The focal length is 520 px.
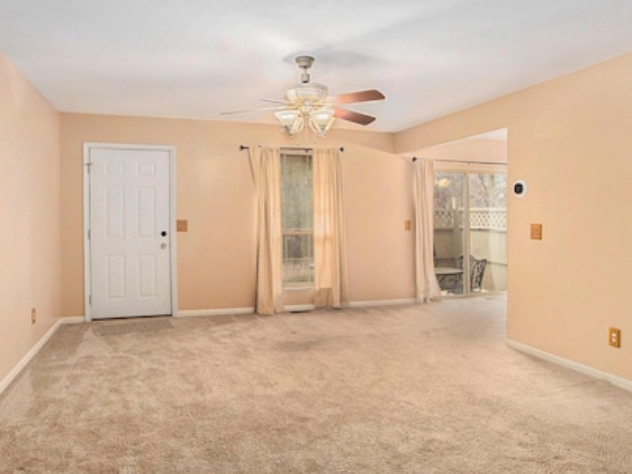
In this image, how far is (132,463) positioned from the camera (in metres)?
2.56

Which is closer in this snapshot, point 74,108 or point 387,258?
point 74,108

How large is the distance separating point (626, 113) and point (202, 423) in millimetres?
3577

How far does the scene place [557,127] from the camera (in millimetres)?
4362

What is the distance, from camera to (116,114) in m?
6.03

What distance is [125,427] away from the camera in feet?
9.85

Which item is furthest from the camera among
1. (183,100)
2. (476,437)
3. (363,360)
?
(183,100)

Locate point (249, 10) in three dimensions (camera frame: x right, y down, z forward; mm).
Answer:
(-387, -1317, 2998)

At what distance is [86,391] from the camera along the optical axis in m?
3.60

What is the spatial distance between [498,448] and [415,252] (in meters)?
4.69

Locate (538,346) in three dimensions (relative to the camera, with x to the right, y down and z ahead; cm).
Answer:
(195, 96, 459)

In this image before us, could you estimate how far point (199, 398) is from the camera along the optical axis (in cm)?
350

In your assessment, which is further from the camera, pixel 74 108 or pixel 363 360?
pixel 74 108

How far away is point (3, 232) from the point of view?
12.2 feet

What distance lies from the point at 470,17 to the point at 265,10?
1243mm

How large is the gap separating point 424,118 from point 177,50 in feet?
11.3

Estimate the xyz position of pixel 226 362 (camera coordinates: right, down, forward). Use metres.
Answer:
(-0.76, 1.06, 4.37)

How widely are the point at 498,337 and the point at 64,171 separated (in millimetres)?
5085

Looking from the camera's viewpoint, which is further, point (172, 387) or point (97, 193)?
point (97, 193)

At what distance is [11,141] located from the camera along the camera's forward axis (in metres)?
3.93

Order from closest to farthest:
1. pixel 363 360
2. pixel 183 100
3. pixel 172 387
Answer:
pixel 172 387, pixel 363 360, pixel 183 100

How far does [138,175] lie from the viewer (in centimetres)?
617

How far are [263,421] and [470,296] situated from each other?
531 centimetres
